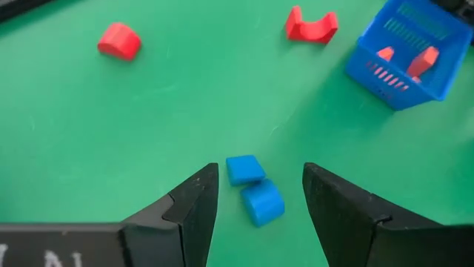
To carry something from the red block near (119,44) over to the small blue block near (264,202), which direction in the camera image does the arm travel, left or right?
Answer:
right
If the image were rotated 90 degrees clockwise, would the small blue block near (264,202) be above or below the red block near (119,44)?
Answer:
below
